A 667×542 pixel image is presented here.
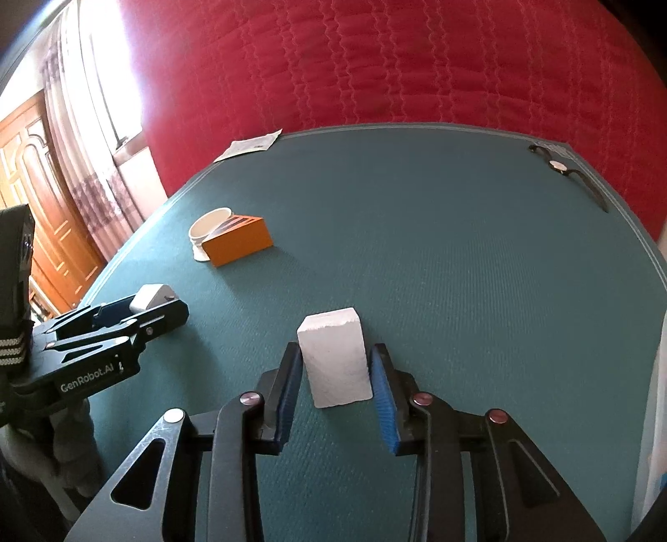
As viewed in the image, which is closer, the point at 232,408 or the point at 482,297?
the point at 232,408

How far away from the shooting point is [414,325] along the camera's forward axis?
138 millimetres

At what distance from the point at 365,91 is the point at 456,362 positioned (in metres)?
0.51

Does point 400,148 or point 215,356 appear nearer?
point 215,356

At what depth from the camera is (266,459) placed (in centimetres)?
10.1

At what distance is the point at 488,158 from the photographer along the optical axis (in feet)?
0.89

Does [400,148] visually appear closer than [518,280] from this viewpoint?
No

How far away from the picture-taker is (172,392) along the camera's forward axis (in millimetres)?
133

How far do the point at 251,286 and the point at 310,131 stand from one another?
0.43m

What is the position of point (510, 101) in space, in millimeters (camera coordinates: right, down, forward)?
(338, -346, 310)

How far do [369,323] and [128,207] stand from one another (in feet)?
6.92

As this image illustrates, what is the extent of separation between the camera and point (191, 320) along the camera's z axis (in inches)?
6.84

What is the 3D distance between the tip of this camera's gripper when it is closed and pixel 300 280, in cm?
6.8

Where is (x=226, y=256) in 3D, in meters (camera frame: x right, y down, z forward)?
(-0.092, -0.023, 0.206)

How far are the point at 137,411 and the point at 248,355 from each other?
10.0cm

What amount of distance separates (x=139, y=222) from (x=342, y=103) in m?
1.89

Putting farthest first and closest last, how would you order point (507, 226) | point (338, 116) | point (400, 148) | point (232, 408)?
point (338, 116), point (400, 148), point (507, 226), point (232, 408)

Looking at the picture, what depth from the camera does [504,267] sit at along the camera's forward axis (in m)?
0.15

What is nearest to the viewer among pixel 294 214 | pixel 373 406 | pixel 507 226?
pixel 373 406

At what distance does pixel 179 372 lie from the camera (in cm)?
14.4

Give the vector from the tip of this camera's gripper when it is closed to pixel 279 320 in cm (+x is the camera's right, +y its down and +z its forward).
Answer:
(-3.6, -1.3, 3.0)

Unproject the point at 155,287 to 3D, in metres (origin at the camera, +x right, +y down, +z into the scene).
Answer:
(-0.133, 0.004, 0.159)

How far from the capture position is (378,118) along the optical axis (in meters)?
0.44

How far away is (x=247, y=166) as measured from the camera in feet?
1.28

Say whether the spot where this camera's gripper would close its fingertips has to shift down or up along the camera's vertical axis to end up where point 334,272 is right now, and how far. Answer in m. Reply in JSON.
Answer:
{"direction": "up", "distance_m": 0.044}

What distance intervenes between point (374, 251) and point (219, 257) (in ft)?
0.42

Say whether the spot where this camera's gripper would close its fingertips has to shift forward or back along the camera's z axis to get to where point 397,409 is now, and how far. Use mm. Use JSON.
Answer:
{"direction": "back", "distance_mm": 57}
